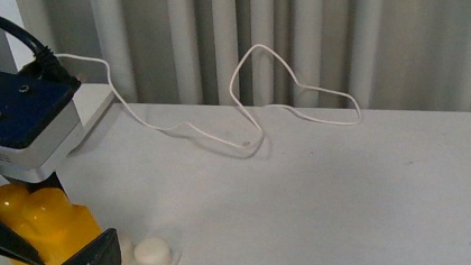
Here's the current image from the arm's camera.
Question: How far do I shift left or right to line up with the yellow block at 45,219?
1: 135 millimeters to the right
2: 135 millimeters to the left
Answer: 2: 135 millimeters to the left

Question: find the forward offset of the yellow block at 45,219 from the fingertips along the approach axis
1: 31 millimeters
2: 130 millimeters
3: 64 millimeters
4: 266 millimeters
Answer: 2: 130 millimeters

